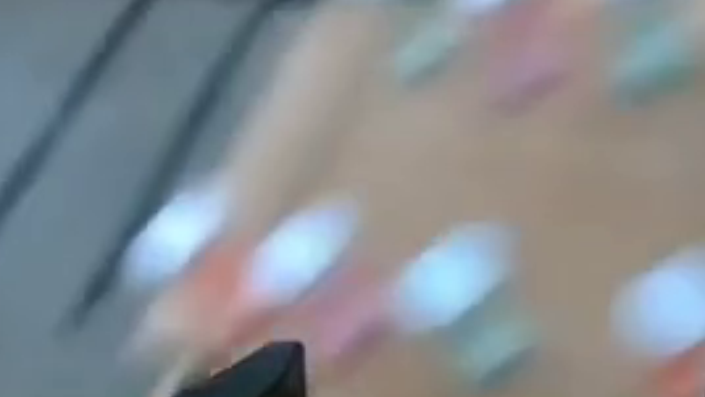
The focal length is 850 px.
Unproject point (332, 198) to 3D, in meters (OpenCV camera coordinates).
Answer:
(-0.007, 0.000, 0.356)

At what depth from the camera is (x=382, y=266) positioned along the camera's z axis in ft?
1.084

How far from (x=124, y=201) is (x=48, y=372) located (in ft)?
1.227

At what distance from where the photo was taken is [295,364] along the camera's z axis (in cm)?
9.9

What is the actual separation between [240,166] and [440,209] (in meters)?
0.101

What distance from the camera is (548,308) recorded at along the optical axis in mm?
293

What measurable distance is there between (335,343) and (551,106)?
12.9cm

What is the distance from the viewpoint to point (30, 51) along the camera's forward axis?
2.168 meters

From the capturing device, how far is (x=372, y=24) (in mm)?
408

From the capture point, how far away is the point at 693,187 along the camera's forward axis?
11.81 inches

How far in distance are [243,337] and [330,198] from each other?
67 mm

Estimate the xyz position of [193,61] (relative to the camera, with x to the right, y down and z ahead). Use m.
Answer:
(-0.348, -0.302, 1.966)

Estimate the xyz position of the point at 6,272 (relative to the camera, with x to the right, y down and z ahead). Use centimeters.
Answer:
(-69.1, 15.1, 179.3)

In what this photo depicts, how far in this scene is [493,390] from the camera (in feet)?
0.957

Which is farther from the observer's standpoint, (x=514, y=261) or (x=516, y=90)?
(x=516, y=90)

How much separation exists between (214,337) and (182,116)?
1582 mm

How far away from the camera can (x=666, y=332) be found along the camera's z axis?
0.723 feet

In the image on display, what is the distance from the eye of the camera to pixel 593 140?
1.070ft

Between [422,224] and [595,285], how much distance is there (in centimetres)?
7.3
